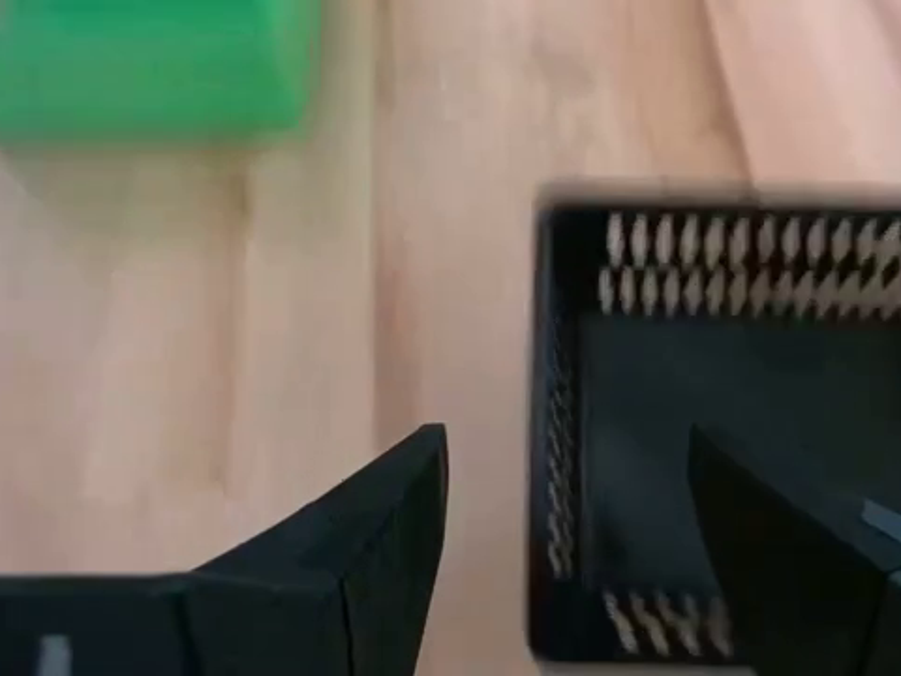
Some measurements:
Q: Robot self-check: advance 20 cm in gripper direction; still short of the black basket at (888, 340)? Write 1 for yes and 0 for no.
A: 0
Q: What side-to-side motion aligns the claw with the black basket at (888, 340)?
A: Right 11.0 cm
